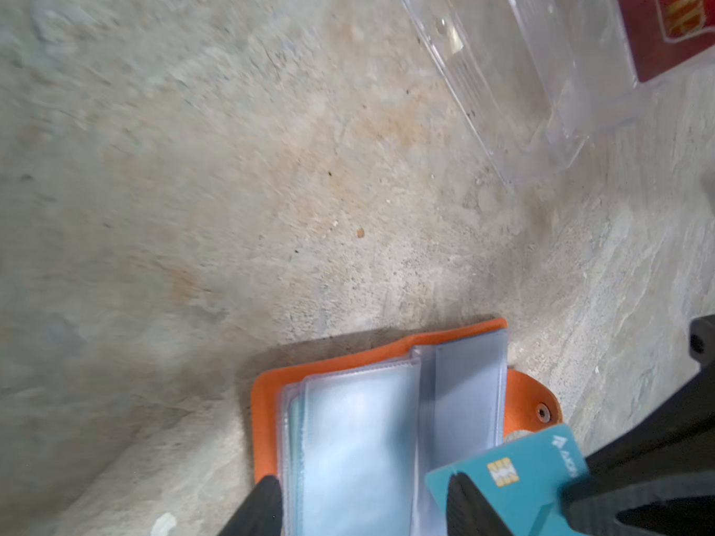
**Question:** Estimate the left/right move needed to align the gripper with the red VIP credit card at (x=685, y=0). Measure in m. Use a full sentence.
**Answer:** Laterally, the red VIP credit card at (x=685, y=0) lies away from the gripper tips by 0.132 m right.

**Question:** distance camera the teal credit card at (x=522, y=473)
Measure in m. Use a full sentence.
**Answer:** The estimated depth of the teal credit card at (x=522, y=473) from the camera is 0.126 m.

**Question:** What's the left-right separation from the fingertips to the teal credit card at (x=522, y=473)? Measure in m. Use a full sentence.
**Answer:** The TCP must translate sideways to align with the teal credit card at (x=522, y=473), by 0.058 m right.

**Question:** How far forward until the jaws are level with the red VIP credit card at (x=685, y=0)? Measure in m. Use a full sentence.
**Answer:** The approach-axis offset between the TCP and the red VIP credit card at (x=685, y=0) is 0.112 m.

